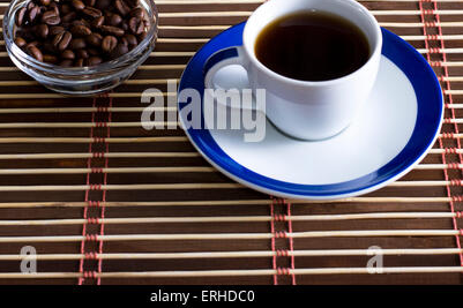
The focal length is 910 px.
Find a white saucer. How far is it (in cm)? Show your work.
Location: (342, 154)
Endpoints: (199, 149), (441, 117)
Apparent size = √((441 - 199)² + (149 - 117)²) = 244 px
Real size ≈ 12.3 cm
Depth = focal length × real size / apparent size = 910 × 12.3 / 244 = 45.9 cm
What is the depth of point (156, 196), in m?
0.471
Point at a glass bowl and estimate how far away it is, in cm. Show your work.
Location: (82, 74)
Endpoints: (7, 51), (157, 24)
Apparent size = √((157 - 7)² + (51 - 24)²) = 152 px
Real size ≈ 8.2 cm
Depth = focal length × real size / apparent size = 910 × 8.2 / 152 = 49.1 cm
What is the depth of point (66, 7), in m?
0.505
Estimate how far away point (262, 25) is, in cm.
46.7
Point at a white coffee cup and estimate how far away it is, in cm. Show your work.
Location: (306, 95)
Endpoints: (244, 35), (364, 102)
Apparent size = √((364 - 244)² + (102 - 35)²) = 137 px
Real size ≈ 6.8 cm
Depth = focal length × real size / apparent size = 910 × 6.8 / 137 = 45.2 cm
